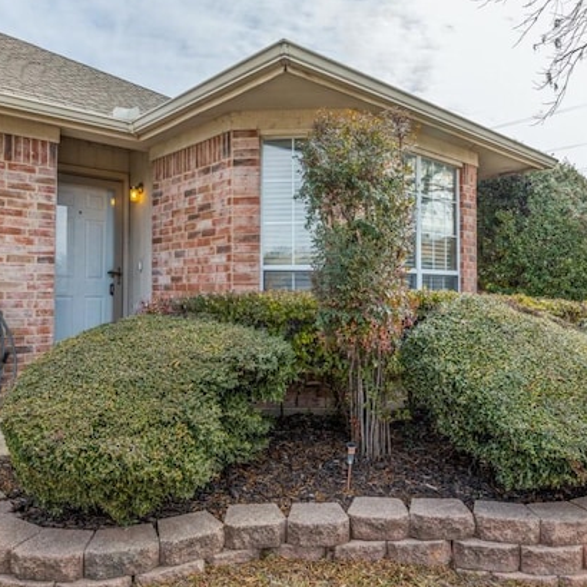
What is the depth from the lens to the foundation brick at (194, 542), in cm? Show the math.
Edges: (158, 537), (224, 537)
Real size across the line of sight ≈ 28.8 cm
Apparent size = 224 - 158 = 66 px
Focal length ≈ 520 px
Depth = focal length × real size / apparent size = 520 × 28.8 / 66 = 226.9 cm
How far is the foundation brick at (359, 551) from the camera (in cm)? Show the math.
Edges: (333, 550), (386, 551)
Real size across the line of sight ≈ 23.9 cm
Apparent size = √((386 - 333)² + (551 - 550)²) = 53 px
Depth = focal length × real size / apparent size = 520 × 23.9 / 53 = 234.5 cm
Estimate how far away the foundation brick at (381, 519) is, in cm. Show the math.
Edges: (349, 519), (409, 519)
Real size across the line of sight ≈ 27.6 cm
Apparent size = 409 - 349 = 60 px
Depth = focal length × real size / apparent size = 520 × 27.6 / 60 = 239.2 cm
